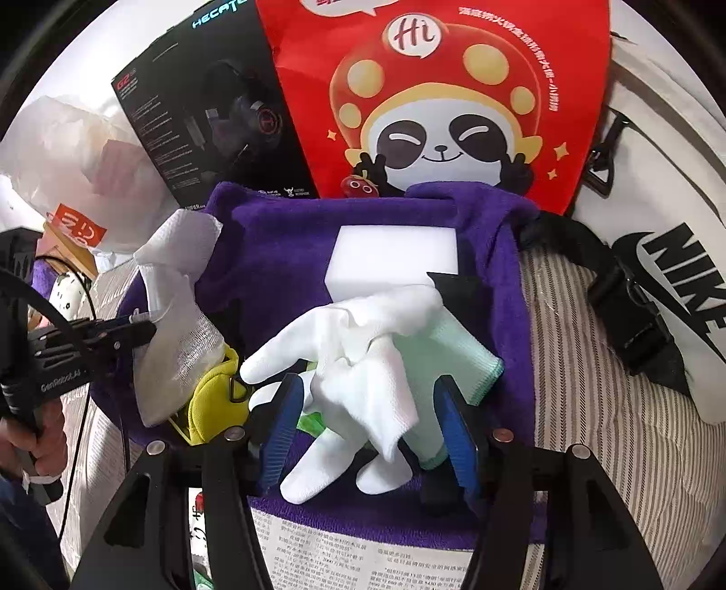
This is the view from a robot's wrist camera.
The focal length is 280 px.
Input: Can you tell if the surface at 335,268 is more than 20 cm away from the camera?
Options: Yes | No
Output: No
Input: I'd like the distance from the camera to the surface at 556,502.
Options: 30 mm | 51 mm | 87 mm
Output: 51 mm
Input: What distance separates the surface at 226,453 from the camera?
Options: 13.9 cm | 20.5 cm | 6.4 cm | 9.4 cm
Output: 6.4 cm
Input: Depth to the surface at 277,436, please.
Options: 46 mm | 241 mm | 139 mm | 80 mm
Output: 80 mm
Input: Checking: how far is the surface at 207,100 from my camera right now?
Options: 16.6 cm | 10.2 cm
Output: 16.6 cm
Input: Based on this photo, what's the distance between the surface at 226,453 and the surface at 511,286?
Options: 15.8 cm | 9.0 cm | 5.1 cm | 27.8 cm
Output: 15.8 cm
